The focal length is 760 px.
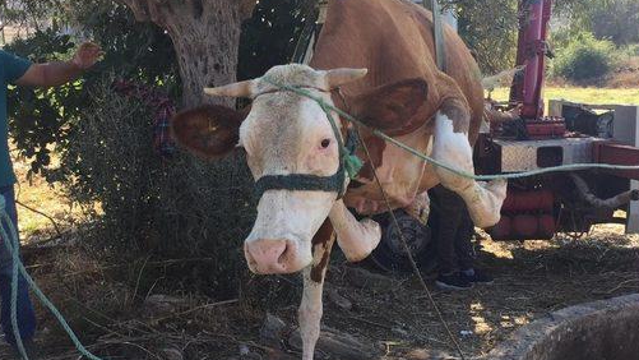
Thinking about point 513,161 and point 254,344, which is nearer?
point 254,344

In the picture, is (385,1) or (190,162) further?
(190,162)

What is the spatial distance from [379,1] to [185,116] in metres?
1.23

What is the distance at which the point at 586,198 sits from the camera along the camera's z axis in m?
6.78

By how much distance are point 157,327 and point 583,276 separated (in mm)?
4448

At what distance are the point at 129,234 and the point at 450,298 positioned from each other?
112 inches

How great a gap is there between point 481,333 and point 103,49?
13.4ft

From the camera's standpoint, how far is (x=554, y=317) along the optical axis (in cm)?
476

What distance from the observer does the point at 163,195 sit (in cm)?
527

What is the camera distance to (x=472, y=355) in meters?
5.03

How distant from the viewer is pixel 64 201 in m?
6.28

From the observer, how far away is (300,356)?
4.70 meters

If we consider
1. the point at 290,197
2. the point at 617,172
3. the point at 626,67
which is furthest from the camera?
the point at 626,67

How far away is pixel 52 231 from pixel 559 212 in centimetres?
498

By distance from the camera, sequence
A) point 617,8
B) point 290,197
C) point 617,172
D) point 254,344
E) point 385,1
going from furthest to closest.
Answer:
point 617,8 > point 617,172 > point 254,344 > point 385,1 > point 290,197

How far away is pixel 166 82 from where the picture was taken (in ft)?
21.6

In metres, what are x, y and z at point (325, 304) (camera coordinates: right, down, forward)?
(0.05, 0.97, 5.93)

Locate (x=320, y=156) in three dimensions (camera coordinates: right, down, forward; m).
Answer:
(0.01, -0.09, 2.98)

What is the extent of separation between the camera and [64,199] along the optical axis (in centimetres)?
668

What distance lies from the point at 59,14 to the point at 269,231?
508 cm

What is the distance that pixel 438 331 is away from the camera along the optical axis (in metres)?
5.69

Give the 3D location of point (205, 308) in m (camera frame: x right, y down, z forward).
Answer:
(-0.74, 0.84, 4.99)

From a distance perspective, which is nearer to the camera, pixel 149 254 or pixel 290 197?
pixel 290 197
